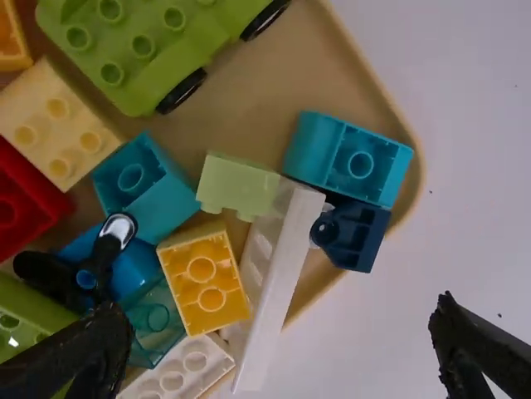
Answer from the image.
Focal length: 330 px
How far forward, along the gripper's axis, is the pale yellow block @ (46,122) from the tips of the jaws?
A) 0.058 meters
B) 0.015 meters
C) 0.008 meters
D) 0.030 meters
A
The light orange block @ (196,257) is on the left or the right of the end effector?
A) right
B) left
B
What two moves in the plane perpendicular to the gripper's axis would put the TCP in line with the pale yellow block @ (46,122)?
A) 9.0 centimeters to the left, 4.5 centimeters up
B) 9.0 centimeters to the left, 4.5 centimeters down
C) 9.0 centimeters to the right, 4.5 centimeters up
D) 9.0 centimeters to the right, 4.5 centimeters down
A
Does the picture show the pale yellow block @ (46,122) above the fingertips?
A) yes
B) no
A
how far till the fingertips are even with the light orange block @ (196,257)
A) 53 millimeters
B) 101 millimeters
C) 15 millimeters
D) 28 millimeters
A
